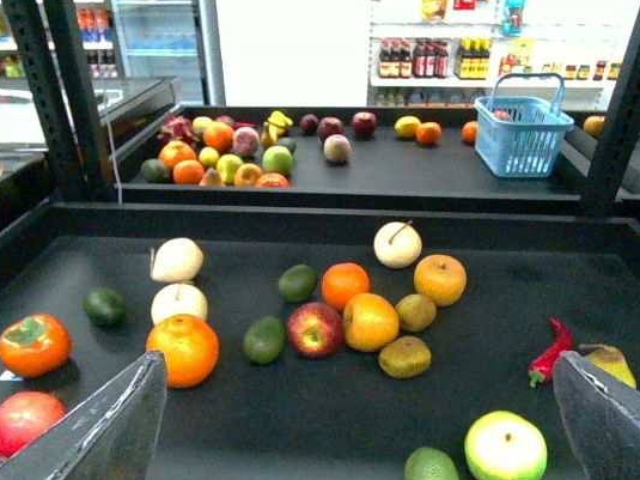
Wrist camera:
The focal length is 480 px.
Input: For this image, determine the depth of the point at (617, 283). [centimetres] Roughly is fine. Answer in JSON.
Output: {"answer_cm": 87}
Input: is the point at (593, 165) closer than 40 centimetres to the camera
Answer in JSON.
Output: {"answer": false}
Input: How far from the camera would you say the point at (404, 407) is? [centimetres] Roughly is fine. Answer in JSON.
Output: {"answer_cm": 62}
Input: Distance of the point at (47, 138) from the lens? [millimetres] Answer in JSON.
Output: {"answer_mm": 1000}
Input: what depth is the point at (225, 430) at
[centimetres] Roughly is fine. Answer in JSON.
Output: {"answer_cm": 58}
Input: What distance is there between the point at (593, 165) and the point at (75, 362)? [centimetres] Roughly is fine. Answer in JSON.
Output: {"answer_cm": 101}
